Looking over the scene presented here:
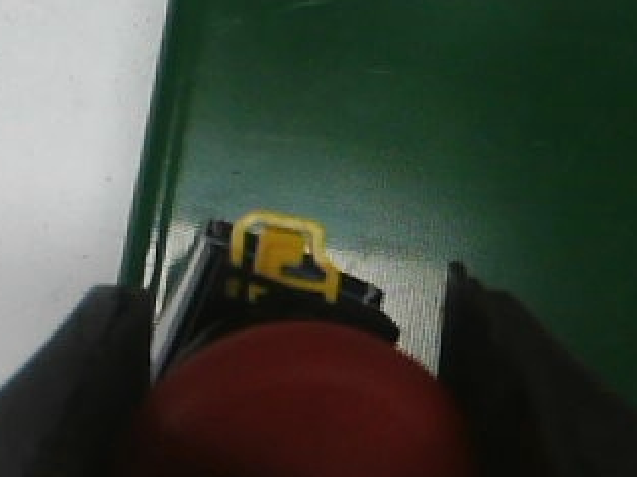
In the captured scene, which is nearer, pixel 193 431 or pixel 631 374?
pixel 193 431

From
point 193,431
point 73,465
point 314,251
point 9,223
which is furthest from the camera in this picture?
point 9,223

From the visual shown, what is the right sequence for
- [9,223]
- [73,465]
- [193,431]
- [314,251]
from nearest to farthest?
[73,465], [193,431], [314,251], [9,223]

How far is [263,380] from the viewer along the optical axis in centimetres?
11.2

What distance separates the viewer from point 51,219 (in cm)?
30.0

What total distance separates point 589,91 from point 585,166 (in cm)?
1.9

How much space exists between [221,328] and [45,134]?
17.0cm

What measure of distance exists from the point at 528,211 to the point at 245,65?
0.078 meters

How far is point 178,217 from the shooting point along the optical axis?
0.777 ft

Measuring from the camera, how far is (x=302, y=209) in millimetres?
240

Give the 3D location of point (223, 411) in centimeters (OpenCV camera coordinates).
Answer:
(-1.0, 1.9, 11.0)

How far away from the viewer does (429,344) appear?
0.794 ft

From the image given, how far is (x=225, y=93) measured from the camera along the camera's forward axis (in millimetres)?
239

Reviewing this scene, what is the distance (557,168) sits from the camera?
24.8 centimetres

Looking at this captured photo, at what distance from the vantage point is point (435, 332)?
0.242 m

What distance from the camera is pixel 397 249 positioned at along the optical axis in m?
0.242

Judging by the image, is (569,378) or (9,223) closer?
(569,378)

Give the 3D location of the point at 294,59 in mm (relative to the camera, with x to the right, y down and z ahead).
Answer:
(-6, -44, 242)

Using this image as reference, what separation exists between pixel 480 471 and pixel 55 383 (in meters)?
0.043

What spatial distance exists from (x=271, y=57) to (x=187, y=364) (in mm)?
138

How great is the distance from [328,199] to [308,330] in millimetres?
125

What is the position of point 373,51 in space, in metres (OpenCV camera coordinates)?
(0.014, -0.046, 0.244)

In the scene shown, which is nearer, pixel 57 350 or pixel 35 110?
pixel 57 350
